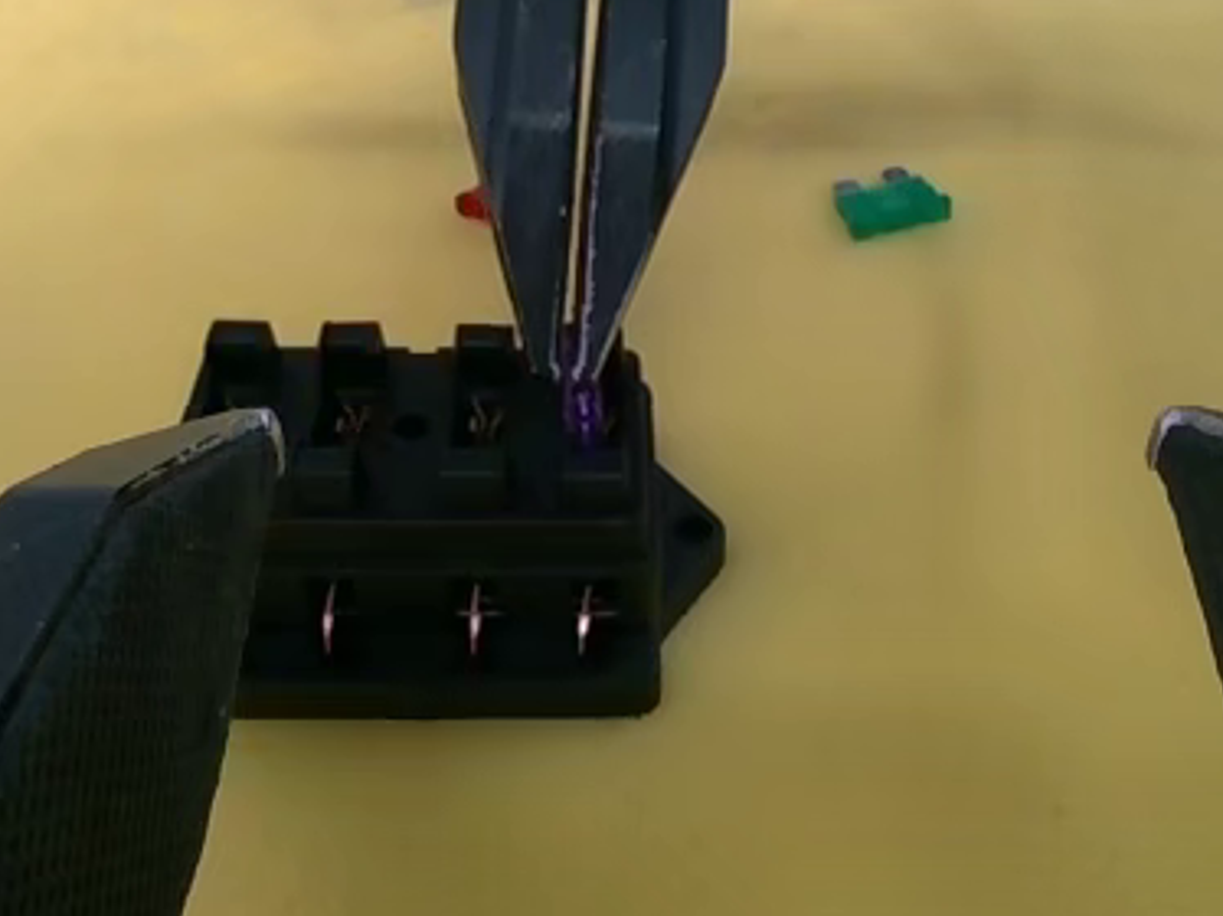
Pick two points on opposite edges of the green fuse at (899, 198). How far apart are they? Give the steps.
Real span: about 1.9 cm
Edges: (837, 214), (936, 189)
Span in the image = sqrt((936 - 837)^2 + (214 - 189)^2) = 102 px
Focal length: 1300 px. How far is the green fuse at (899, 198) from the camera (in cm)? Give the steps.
Depth = focal length * real span / span in the image = 1300 * 1.9 / 102 = 24.2 cm
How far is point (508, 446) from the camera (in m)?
0.161
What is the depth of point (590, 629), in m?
0.159
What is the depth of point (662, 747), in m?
0.154
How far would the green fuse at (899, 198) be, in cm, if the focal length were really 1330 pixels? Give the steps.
Depth = focal length * real span / span in the image = 1330 * 1.9 / 102 = 24.8 cm
